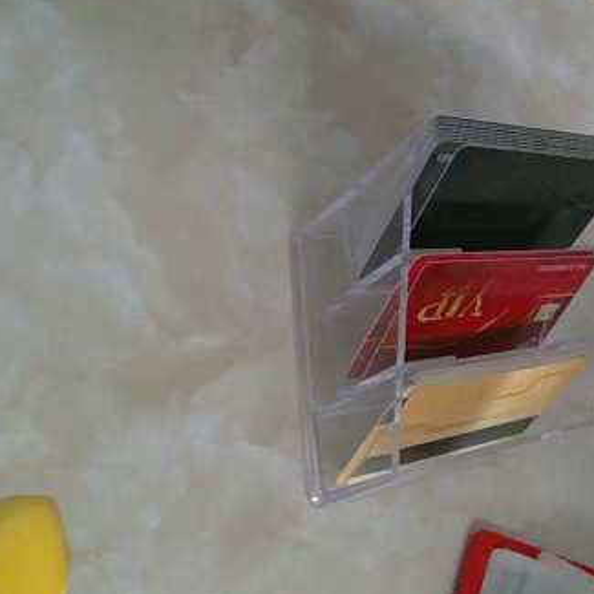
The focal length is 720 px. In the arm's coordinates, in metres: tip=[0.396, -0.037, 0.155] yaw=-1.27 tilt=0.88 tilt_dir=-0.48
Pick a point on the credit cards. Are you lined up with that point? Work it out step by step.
Credit cards: pixel (490, 309)
Going straight down, the gripper lands at: (65, 443)
Offset right in the image: about 0.123 m
Offset up in the image: about 0.041 m
Image right, in the arm's axes = (cos(yaw), sin(yaw)) = (cos(-1.27), sin(-1.27)) = (0.296, -0.955)
Image up, in the arm's axes = (-sin(yaw), cos(yaw)) = (0.955, 0.296)
Move = offset right * image right + offset up * image up = 0.123 * (0.296, -0.955) + 0.041 * (0.955, 0.296) = (0.076, -0.105) m
Goal = tip + move = (0.396, -0.037) + (0.076, -0.105) = (0.472, -0.142) m
Distance to move = sqrt(0.076^2 + (-0.105)^2) = 0.130 m
Lined up (within 0.02 m)? 0.130 >= 0.02, so no
